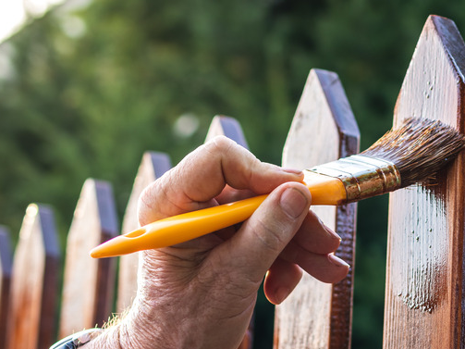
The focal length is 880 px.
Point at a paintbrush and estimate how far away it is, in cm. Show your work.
Location: (321, 180)
Edge pixels: (93, 255), (462, 138)
Span in pixels = √((462 - 93)² + (255 - 138)²) = 387 px
True span ≈ 22.9 cm
Depth = focal length × true span / span in pixels = 880 × 22.9 / 387 = 52.1 cm
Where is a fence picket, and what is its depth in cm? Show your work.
Location: (131, 224)
Edge pixels: (118, 311), (152, 152)
Span in pixels = √((152 - 118)² + (311 - 152)²) = 163 px
True span ≈ 16.5 cm
Depth = focal length × true span / span in pixels = 880 × 16.5 / 163 = 89.1 cm
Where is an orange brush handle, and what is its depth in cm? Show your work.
Location: (211, 219)
Edge pixels: (91, 253), (342, 184)
Span in pixels = √((342 - 91)² + (253 - 184)²) = 260 px
True span ≈ 14.7 cm
Depth = focal length × true span / span in pixels = 880 × 14.7 / 260 = 49.8 cm
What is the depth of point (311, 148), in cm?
70.7
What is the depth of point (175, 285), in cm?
54.1
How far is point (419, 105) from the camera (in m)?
0.589
